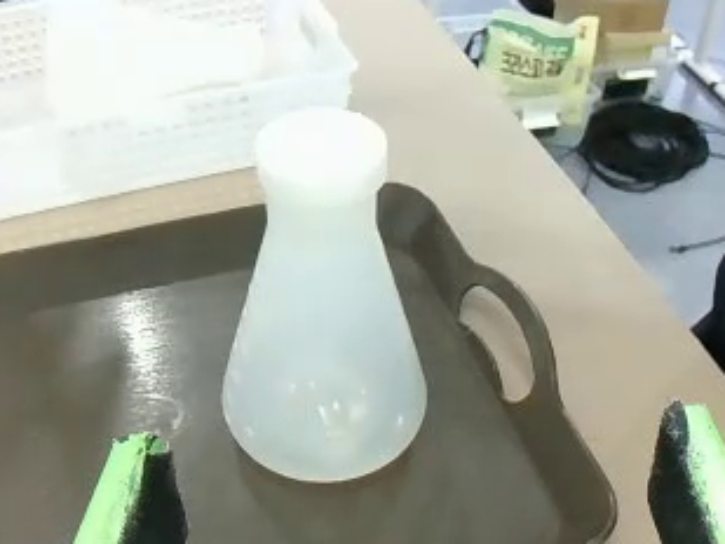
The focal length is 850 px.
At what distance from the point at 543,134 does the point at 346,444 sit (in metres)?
1.819

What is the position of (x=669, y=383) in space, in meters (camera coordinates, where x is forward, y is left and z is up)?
(0.464, -0.175, -0.065)

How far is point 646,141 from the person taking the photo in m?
2.111

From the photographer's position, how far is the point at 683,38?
2.721m

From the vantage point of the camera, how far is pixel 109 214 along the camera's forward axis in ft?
1.870

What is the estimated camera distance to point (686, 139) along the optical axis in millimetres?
2122

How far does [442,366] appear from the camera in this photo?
1.544 ft

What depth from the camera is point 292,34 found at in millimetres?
678

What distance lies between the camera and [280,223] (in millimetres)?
337

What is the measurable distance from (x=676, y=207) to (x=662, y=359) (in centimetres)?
162.4

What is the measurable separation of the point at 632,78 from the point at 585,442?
1.985 meters

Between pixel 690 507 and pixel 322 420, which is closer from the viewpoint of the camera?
pixel 690 507

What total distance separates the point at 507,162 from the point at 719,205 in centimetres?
157.7

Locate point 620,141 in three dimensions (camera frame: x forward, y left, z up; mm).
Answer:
(2103, -659, 332)

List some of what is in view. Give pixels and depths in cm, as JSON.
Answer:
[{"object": "brown tray", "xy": [1, 366], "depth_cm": 46.4}]

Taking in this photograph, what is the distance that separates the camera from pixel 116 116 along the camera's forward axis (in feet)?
1.761

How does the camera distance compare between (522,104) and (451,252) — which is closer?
(451,252)
